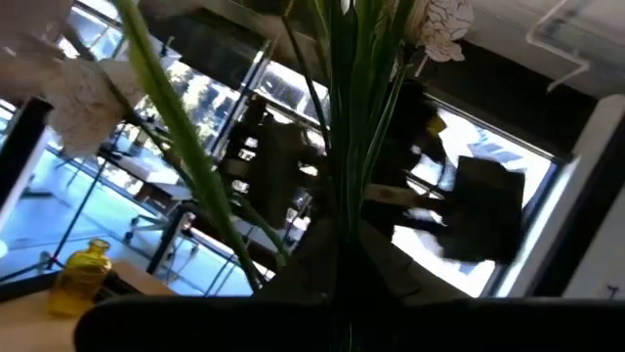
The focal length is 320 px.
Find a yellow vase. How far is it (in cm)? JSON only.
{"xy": [80, 277], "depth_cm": 52.7}
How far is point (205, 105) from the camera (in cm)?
350.0
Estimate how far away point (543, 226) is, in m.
2.960
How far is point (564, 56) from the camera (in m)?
2.549
